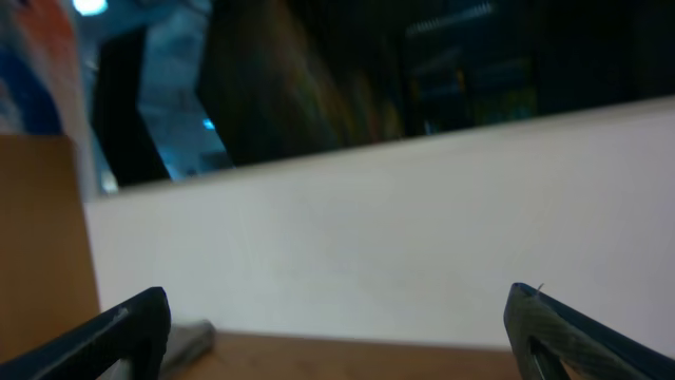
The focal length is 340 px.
**Find the distance between the grey shorts at (188, 340) and the camera. Answer in a sentence.**
The grey shorts at (188, 340) sits 0.686 m from the camera.

**Estimate depth: the point at (250, 301). Answer in a sentence.**
The point at (250, 301) is at a depth of 0.777 m.

**Let me know the depth of the point at (338, 355). Answer in a sentence.**
In this image, the depth of the point at (338, 355) is roughly 0.639 m.

